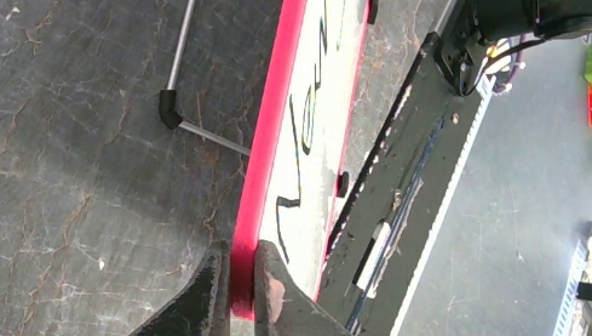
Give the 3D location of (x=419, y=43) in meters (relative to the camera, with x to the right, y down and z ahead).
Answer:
(0.124, -0.127, 0.554)

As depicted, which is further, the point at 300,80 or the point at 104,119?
the point at 104,119

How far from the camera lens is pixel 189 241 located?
34.9 cm

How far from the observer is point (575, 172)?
839 mm

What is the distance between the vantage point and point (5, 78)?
0.271 m

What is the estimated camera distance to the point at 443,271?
0.570 meters

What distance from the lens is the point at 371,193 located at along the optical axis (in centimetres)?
48.9

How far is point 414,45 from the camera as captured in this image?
54.6 cm

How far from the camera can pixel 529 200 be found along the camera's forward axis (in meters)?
0.722

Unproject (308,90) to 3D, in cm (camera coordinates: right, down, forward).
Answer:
(0.3, -2.6, 17.7)

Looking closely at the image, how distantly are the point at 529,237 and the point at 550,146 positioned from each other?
0.467ft

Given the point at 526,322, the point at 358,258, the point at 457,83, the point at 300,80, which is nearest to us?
the point at 300,80

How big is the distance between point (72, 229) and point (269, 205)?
198mm

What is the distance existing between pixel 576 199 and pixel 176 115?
71.7 cm

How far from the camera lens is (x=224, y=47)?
1.232ft

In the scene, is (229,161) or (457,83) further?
(457,83)

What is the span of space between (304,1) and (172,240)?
0.754 ft

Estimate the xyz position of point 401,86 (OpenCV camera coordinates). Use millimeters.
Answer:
(102, -79, 530)

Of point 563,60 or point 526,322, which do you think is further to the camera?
point 563,60

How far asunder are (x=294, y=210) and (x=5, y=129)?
0.180 m

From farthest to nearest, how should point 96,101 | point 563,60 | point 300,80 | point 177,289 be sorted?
point 563,60, point 177,289, point 96,101, point 300,80

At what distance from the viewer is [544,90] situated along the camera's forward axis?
0.764m

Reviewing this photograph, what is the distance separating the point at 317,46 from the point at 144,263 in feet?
0.671
